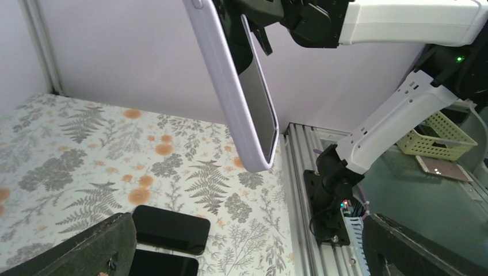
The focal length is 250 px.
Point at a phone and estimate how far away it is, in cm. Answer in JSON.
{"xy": [171, 230], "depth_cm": 45.6}
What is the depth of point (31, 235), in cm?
41.0
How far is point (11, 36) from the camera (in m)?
0.586
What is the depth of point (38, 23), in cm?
62.7
